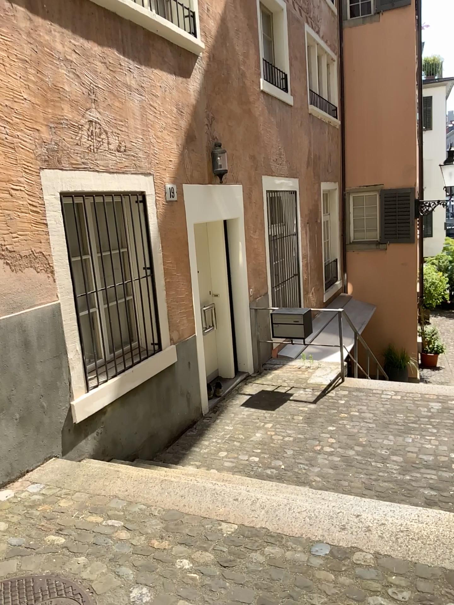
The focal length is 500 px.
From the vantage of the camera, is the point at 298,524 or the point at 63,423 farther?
the point at 63,423

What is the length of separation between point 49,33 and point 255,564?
336 cm

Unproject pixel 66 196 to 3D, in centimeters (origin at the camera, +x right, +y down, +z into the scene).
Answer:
(-117, -76, 364)

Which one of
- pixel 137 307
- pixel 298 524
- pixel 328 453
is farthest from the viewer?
pixel 137 307

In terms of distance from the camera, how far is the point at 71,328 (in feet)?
11.5

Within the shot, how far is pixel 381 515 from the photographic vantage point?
2.48 meters

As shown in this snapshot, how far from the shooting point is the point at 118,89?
3975 millimetres

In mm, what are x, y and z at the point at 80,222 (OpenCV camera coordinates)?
(-1133, -603, 3861)

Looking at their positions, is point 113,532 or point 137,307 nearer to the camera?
point 113,532

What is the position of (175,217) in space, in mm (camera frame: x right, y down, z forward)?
(-504, -793, 4785)

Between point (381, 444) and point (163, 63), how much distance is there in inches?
155

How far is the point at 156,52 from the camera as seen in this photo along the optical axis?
4.48 metres

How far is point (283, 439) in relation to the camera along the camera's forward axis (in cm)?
466

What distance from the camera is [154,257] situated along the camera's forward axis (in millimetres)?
4633

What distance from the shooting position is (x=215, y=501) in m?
2.66

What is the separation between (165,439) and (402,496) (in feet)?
7.06

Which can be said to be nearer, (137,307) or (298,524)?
(298,524)

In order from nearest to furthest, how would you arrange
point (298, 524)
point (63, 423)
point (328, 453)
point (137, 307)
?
point (298, 524), point (63, 423), point (328, 453), point (137, 307)

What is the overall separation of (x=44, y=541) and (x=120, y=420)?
1625 mm

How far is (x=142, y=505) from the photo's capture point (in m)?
2.69

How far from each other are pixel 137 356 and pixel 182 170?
6.07 ft

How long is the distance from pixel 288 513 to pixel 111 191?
2.83 meters

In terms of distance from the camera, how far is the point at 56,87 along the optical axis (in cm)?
335
